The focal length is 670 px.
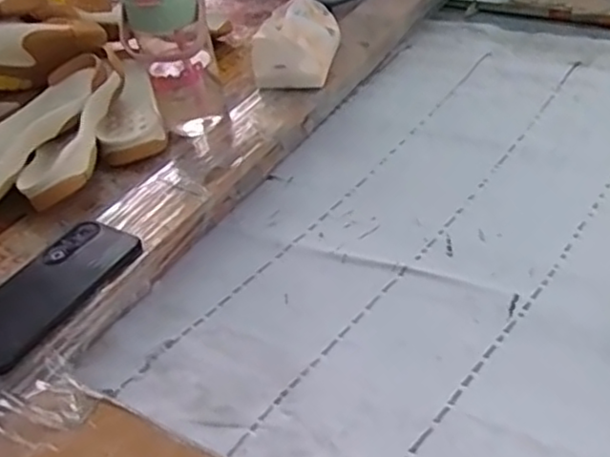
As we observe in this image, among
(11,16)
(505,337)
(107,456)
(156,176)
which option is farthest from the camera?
(11,16)

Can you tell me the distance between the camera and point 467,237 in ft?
2.279

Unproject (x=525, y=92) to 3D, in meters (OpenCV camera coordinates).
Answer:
(0.311, -0.192, 0.904)

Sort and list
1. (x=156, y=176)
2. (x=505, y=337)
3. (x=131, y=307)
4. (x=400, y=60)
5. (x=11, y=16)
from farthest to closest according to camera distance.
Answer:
(x=400, y=60), (x=11, y=16), (x=156, y=176), (x=131, y=307), (x=505, y=337)

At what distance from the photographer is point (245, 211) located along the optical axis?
792 mm

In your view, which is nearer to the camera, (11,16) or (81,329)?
(81,329)

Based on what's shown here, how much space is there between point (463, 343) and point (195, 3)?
0.466 meters

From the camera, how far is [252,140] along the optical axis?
2.594ft

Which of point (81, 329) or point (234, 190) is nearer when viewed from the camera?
point (81, 329)

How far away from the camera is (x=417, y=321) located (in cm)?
61.7

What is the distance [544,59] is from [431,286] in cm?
50.1

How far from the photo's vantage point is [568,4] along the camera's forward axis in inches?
39.89

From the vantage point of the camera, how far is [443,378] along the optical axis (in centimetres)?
56.3

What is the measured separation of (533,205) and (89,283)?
1.499 ft

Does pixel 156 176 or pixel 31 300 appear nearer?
pixel 31 300

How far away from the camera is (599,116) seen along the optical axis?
82.6 centimetres

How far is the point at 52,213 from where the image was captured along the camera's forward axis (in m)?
0.744

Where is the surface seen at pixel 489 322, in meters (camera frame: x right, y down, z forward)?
(0.168, 0.086, 0.598)

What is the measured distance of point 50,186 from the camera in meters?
0.715

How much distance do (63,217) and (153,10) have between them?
0.798ft

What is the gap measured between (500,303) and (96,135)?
48.8cm

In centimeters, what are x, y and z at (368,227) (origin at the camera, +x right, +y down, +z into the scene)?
(7.1, -0.2, 73.4)

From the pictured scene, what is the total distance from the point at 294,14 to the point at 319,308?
415mm
